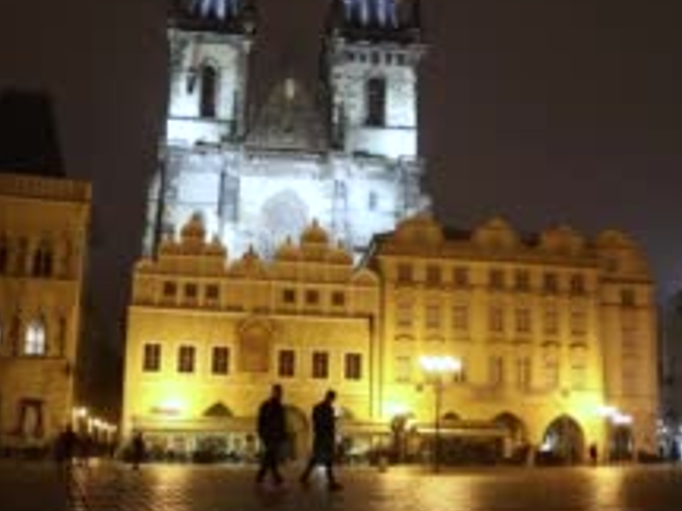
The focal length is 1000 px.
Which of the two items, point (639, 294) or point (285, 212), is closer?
point (639, 294)

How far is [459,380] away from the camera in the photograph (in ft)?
173

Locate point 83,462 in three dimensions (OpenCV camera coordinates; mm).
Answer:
(-10635, 8579, 41152)

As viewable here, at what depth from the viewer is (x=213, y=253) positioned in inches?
2037

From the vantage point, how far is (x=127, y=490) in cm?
1702

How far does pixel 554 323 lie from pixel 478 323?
4549mm

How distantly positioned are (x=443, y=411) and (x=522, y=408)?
15.2 feet

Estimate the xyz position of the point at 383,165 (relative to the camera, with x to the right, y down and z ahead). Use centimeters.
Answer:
(319, -661, 7493)

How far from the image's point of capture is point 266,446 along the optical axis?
1643cm

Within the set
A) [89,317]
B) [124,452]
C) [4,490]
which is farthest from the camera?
[89,317]

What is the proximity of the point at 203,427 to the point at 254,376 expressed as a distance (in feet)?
11.7

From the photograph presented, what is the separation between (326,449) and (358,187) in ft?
192

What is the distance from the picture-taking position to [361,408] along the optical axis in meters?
51.1

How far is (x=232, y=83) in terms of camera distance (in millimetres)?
80643

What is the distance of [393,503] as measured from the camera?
13939mm

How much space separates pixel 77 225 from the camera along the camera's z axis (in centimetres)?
5047

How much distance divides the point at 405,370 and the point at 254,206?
23.7 metres

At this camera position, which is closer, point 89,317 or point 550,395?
point 550,395

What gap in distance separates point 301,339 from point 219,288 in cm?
492

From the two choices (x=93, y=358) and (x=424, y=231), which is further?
(x=93, y=358)

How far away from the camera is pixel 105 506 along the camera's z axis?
41.5 ft

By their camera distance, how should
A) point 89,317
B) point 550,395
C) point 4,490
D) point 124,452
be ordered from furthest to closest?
point 89,317 → point 550,395 → point 124,452 → point 4,490

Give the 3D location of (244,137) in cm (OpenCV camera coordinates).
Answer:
(-704, -860, 7406)
